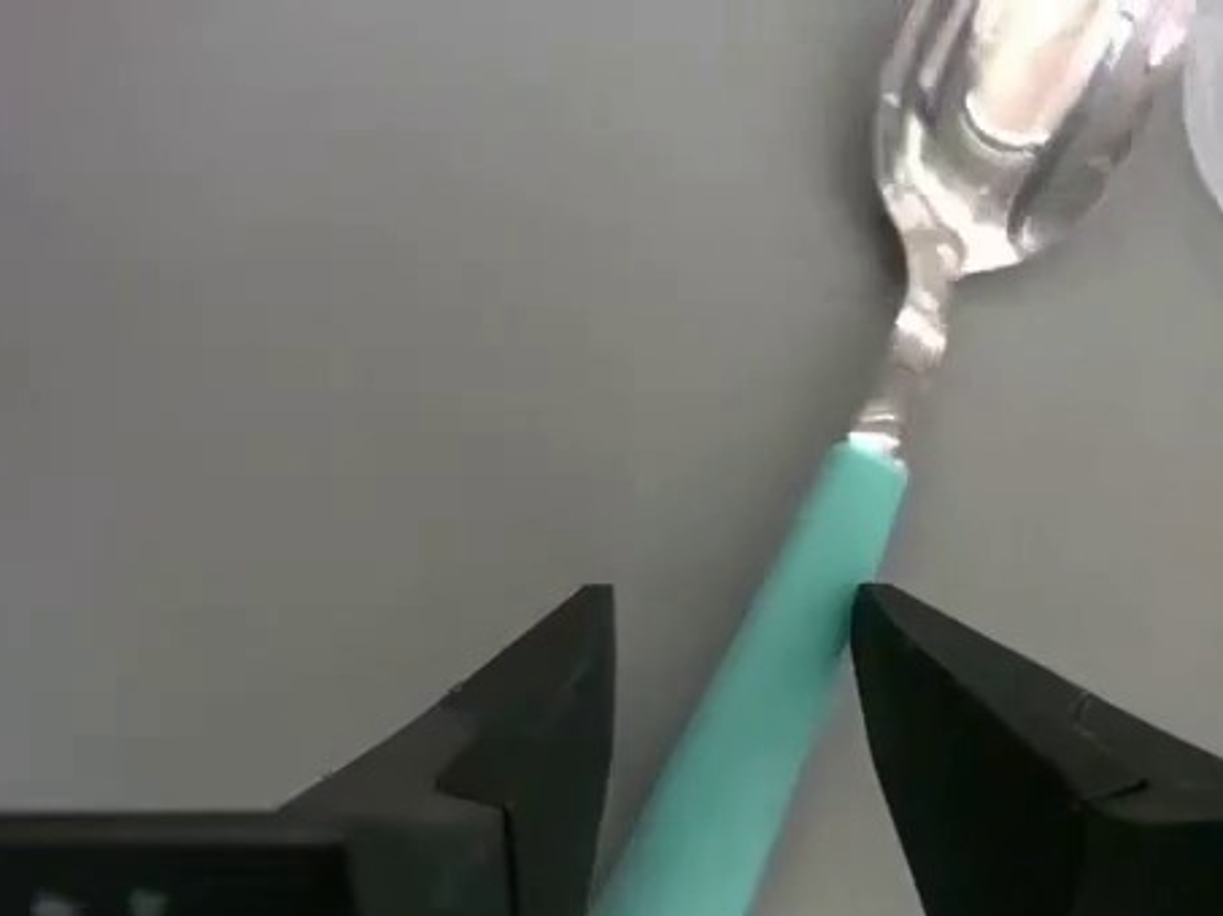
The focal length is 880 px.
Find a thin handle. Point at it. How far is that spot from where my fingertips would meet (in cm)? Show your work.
Where the fingertips would meet: pixel (757, 625), depth ≈ 10.9 cm
Thin handle: pixel (681, 887), depth ≈ 11.0 cm
Ahead = object depth − fingertip depth = 11.0 − 10.9 = 0.1 cm
Right of the fingertips ≈ -0.9 cm
Down from the fingertips ≈ 3.3 cm
Straight-line distance = √(ahead² + right² + down²) = √(0.1² + (-0.9)² + 3.3²) = 3.4 cm
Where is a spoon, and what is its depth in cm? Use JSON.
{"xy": [1021, 79], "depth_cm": 12.3}
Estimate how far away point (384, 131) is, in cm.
11.8
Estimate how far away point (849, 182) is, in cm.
12.8
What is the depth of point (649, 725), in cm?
13.0
